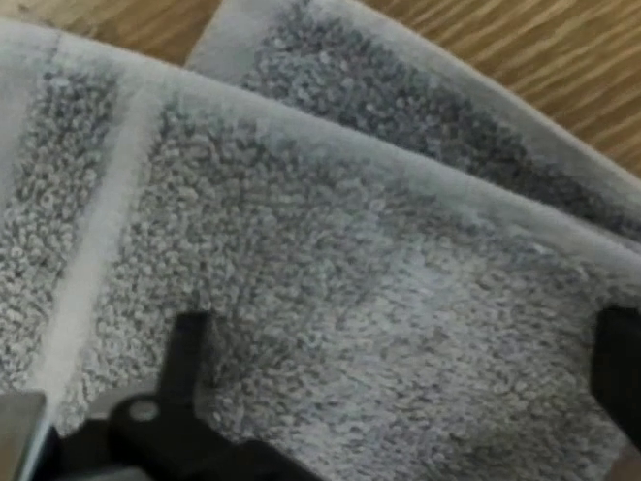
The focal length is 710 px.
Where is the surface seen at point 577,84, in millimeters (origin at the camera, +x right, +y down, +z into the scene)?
(52, -32, 149)

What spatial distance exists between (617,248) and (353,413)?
0.223ft

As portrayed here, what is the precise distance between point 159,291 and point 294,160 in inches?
1.63

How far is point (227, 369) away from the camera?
0.159 metres

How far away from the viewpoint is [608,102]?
15.1 centimetres

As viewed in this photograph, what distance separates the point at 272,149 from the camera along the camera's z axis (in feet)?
0.482

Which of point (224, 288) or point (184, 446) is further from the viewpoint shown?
point (224, 288)

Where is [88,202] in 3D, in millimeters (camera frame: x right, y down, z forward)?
(-49, -8, 149)

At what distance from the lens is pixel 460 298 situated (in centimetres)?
15.8

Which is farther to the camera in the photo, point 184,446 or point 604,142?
point 604,142

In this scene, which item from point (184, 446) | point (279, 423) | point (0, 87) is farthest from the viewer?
point (279, 423)

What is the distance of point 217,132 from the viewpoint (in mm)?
146

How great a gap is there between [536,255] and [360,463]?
0.206ft

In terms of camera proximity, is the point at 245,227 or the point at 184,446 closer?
the point at 184,446

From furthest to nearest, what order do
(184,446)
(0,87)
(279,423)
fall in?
(279,423) > (0,87) > (184,446)

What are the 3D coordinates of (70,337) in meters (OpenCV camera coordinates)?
(-0.056, 0.022, 0.156)

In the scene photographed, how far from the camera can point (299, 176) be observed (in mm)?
149

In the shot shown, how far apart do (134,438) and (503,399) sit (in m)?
0.092

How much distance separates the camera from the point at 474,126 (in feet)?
0.491

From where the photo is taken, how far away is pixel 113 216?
150 mm

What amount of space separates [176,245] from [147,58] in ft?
0.129

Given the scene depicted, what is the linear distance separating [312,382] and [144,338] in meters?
0.039

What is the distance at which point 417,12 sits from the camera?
145 mm
